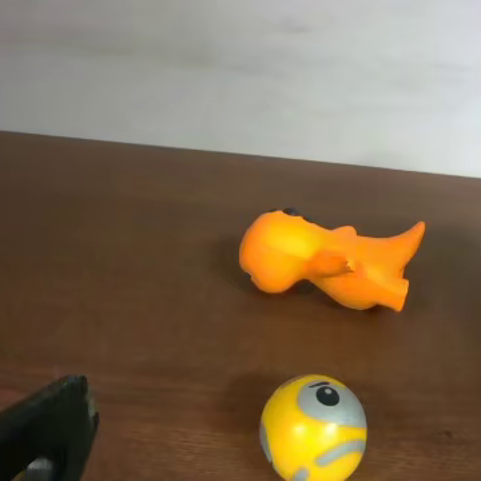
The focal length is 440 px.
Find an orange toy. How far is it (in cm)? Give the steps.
Pixel: (295, 251)
Opposite edges: (239, 251), (404, 267)
Span in the image = √((404 - 239)² + (267 - 251)²) = 166 px
Real span ≈ 13.0 cm
Distance = focal length · real span / span in the image = 440 · 13.0 / 166 = 34.5 cm
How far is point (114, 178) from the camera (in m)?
0.523
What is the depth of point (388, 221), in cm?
49.4
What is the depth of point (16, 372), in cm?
28.2
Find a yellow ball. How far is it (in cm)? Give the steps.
Pixel: (313, 416)
Opposite edges: (261, 428), (365, 428)
Span in the image = 365 - 261 = 104 px
Real span ≈ 5.5 cm
Distance = focal length · real span / span in the image = 440 · 5.5 / 104 = 23.3 cm
